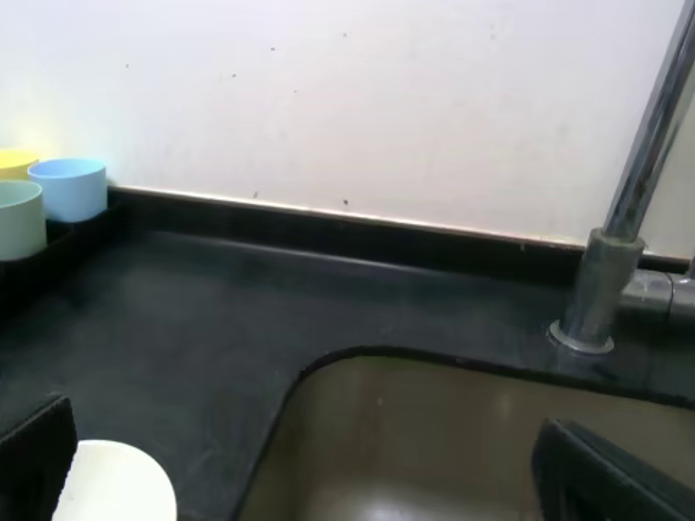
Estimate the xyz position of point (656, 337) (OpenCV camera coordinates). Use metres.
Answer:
(0.263, 0.066, 0.429)

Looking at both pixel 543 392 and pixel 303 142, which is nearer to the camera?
pixel 543 392

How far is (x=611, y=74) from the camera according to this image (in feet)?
1.37

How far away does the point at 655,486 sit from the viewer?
7.1cm

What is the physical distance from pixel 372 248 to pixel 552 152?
18.9 centimetres

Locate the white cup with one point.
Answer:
[118,485]

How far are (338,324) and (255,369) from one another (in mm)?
89

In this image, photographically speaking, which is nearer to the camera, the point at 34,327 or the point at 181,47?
the point at 34,327

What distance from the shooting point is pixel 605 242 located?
0.36 meters

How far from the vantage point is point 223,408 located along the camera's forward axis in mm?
309

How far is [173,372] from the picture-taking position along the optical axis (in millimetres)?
337

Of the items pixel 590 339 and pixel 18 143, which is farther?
pixel 18 143

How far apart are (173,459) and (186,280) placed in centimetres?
21.7

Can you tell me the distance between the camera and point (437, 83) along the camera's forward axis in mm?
440

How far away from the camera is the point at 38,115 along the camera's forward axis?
517 millimetres

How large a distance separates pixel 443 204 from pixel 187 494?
13.84 inches

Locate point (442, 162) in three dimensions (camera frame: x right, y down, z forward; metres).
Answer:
(0.090, -0.094, 0.470)

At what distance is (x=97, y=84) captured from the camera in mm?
490
